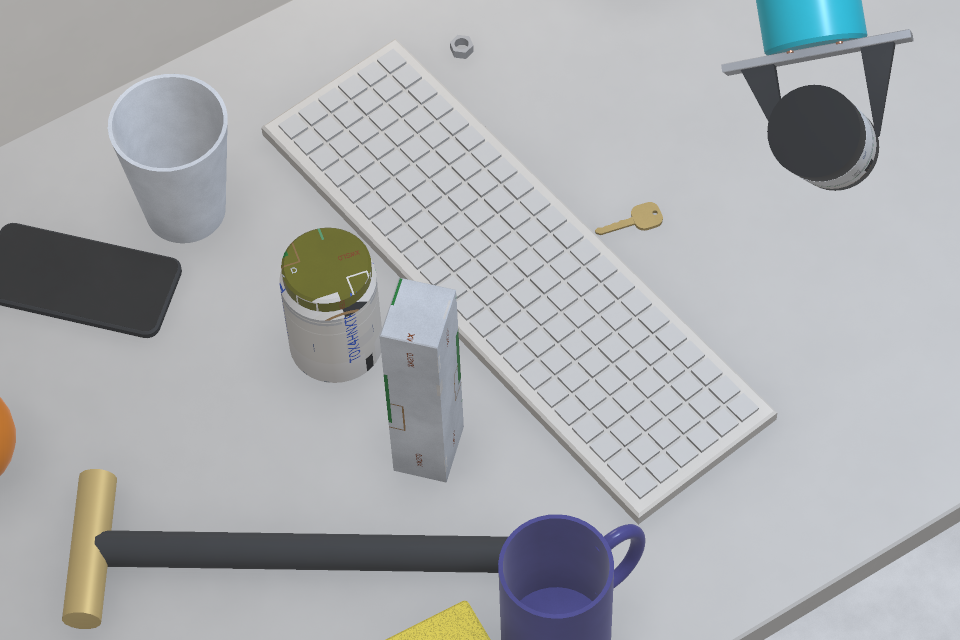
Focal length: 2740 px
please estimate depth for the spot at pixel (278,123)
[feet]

~6.8 feet

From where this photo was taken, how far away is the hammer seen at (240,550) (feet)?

~6.1 feet

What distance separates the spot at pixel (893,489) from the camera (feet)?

~6.3 feet

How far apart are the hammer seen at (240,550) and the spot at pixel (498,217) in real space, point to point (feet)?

~1.1 feet

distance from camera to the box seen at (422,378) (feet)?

~5.9 feet

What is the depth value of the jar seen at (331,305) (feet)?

~6.2 feet

